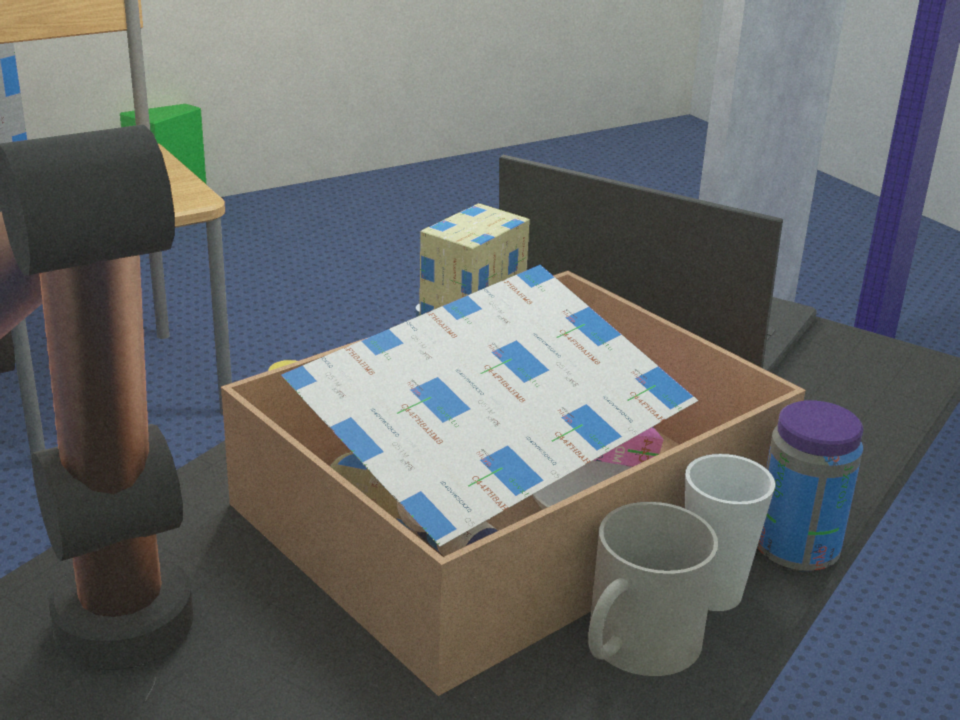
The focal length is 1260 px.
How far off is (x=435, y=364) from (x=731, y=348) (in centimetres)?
37.9

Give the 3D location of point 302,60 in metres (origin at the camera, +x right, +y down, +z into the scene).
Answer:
(-0.503, -0.849, 3.575)

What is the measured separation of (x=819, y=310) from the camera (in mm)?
3110

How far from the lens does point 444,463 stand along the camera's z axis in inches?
39.53

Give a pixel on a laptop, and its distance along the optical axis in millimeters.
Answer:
(661, 254), 1303 millimeters

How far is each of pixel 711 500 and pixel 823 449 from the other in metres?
0.112

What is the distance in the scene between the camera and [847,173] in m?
3.902

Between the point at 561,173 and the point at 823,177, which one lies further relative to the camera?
the point at 823,177

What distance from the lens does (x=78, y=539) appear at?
87.3 cm

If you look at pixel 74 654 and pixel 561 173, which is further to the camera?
pixel 561 173

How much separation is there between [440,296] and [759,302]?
32.1cm

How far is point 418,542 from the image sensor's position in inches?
34.73

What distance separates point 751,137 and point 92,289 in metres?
1.731

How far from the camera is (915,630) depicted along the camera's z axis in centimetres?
207.2

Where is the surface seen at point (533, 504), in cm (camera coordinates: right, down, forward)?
(4.8, 12.9, 112.9)

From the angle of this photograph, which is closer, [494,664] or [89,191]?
[89,191]

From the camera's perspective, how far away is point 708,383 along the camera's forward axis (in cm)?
117.1

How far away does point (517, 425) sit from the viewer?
1.049m
